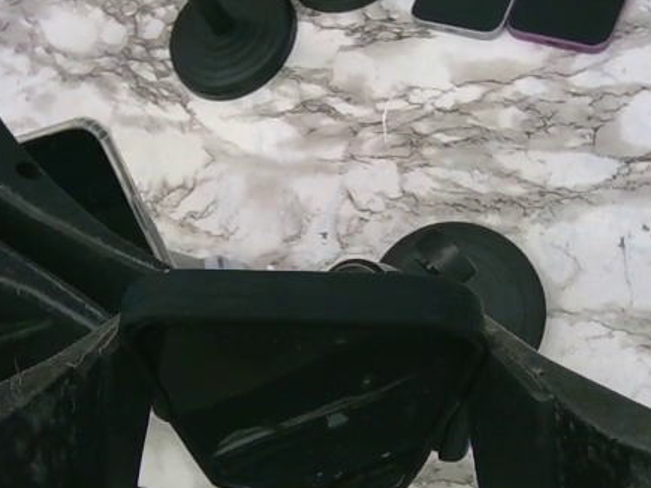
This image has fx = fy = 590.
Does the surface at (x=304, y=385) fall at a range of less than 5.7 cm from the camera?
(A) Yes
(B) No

(B)

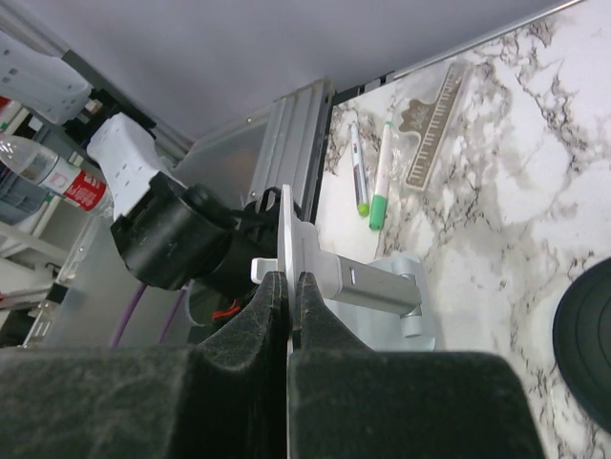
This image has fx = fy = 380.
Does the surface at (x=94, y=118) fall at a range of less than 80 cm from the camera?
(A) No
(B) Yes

(B)

